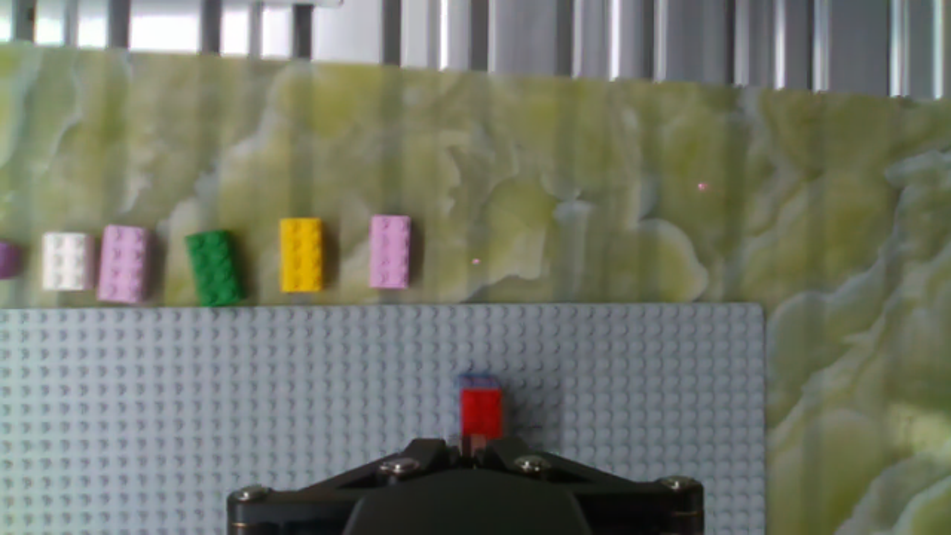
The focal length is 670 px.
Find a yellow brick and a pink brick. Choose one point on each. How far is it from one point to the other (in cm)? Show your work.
Yellow brick: pixel (302, 240), depth ~ 28.8 cm
Pink brick: pixel (388, 225), depth ~ 29.1 cm
Difference across the image ~ 3.7 cm
Depth difference = 29.1 - 28.8 = 0.3 cm
Distance = sqrt(difference across the image**2 + depth difference**2) = sqrt(3.7**2 + 0.3**2) = 3.7 cm
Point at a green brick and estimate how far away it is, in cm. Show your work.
Location: (210, 244)
Opposite edges: (205, 231), (223, 305)
Size in the image = sqrt((223 - 205)**2 + (305 - 231)**2) = 76 px
Actual size ~ 3.2 cm
Distance from the camera = focal length * actual size / size in the image = 670 * 3.2 / 76 = 28.2 cm
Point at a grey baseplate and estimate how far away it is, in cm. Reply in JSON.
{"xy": [173, 403], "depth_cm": 29.1}
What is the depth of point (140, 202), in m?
0.292
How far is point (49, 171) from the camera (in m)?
0.289
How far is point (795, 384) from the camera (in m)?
0.314
